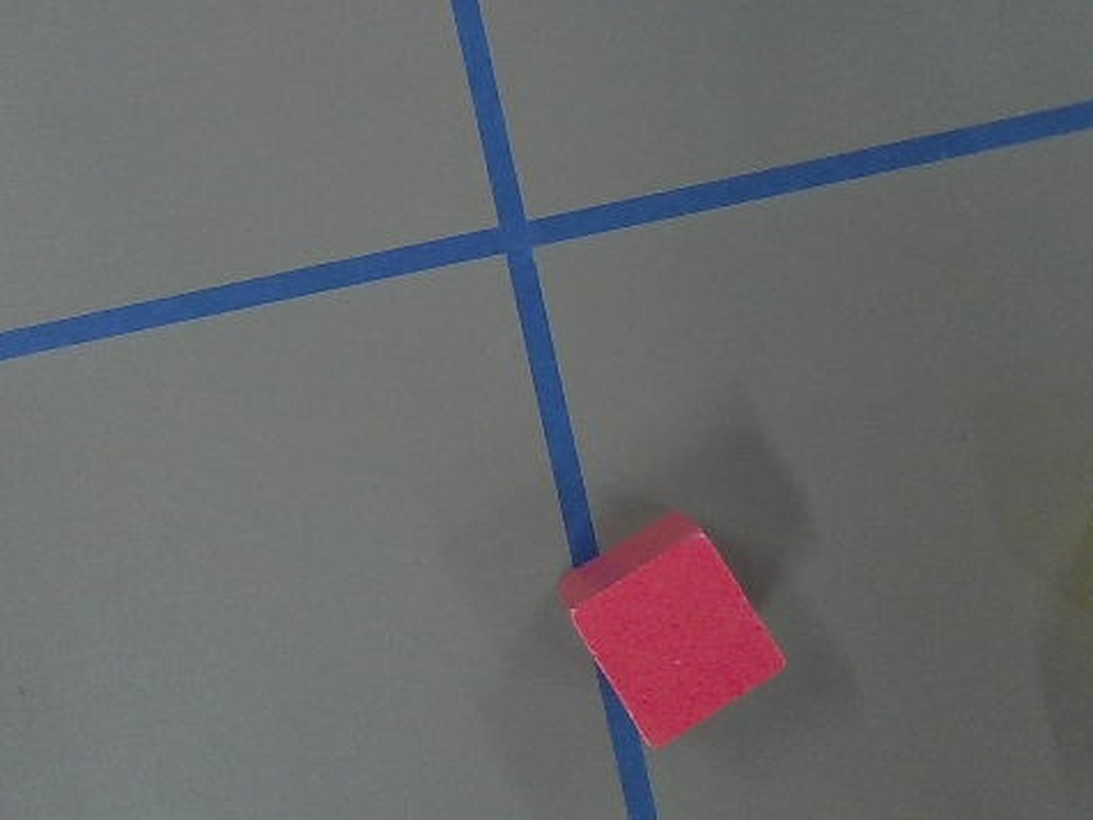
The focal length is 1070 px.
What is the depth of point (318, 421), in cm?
39.0
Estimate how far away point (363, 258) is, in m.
0.393
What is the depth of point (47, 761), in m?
0.383
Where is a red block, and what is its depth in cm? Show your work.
Location: (667, 623)
Opposite edges: (602, 668), (737, 584)
Span in pixels = sqrt((737 - 602)**2 + (668 - 584)**2) = 159 px
Actual span ~ 5.1 cm
Distance = focal length * actual span / span in pixels = 1070 * 5.1 / 159 = 34.3 cm
